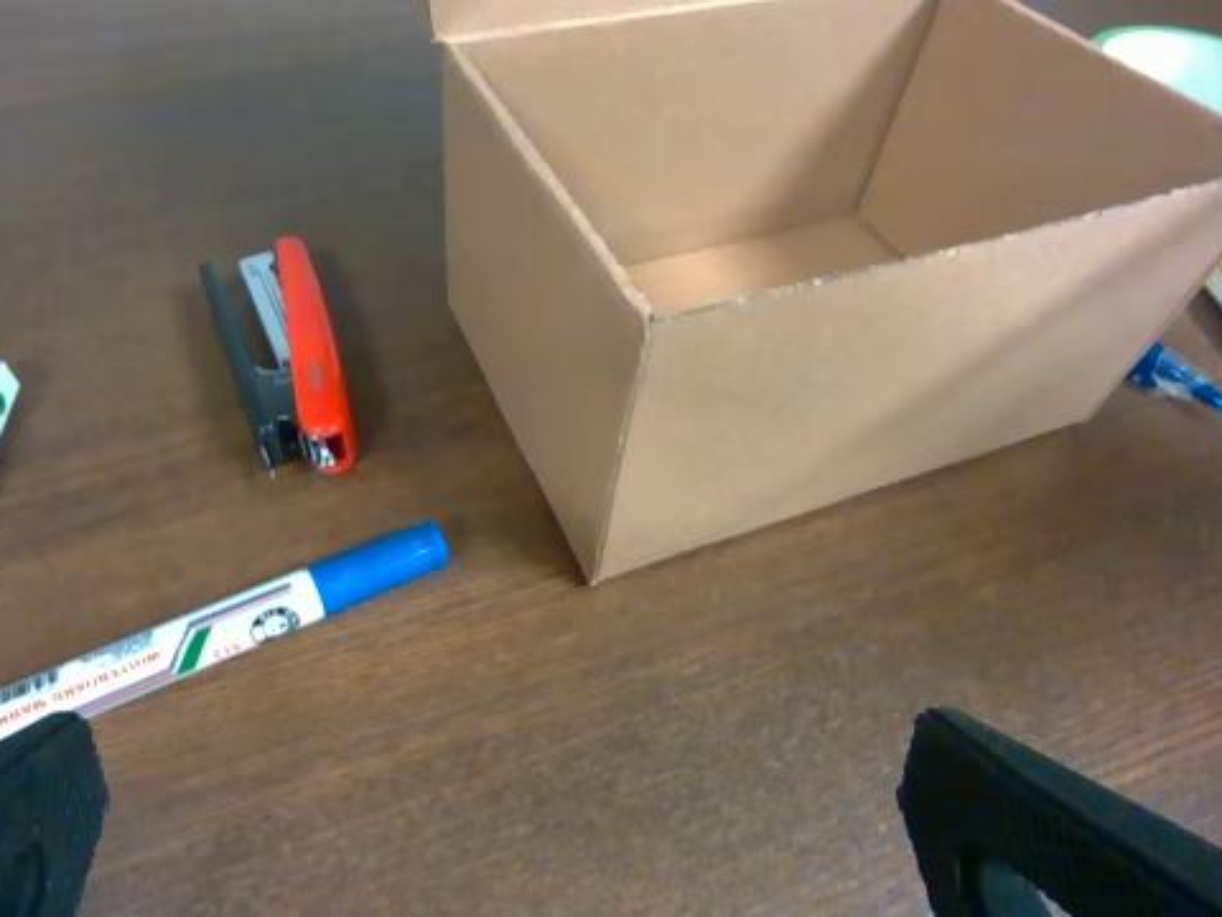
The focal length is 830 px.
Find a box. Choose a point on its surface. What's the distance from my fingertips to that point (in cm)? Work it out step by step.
Where the fingertips would meet: pixel (506, 753), depth ~ 9.5 cm
Box: pixel (843, 225), depth ~ 35.6 cm
Ahead = object depth - fingertip depth = 35.6 - 9.5 = 26.1 cm
Right of the fingertips ~ 14.3 cm
Down from the fingertips ~ -13.5 cm
Distance = sqrt(ahead**2 + right**2 + down**2) = sqrt(26.1**2 + 14.3**2 + (-13.5)**2) = 32.7 cm
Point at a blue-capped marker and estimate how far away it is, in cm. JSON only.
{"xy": [202, 638], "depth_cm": 21.4}
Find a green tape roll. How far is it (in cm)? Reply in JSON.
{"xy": [1220, 72], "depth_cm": 37.5}
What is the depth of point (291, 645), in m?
0.23
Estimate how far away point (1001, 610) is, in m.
0.24
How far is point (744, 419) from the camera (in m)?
0.20
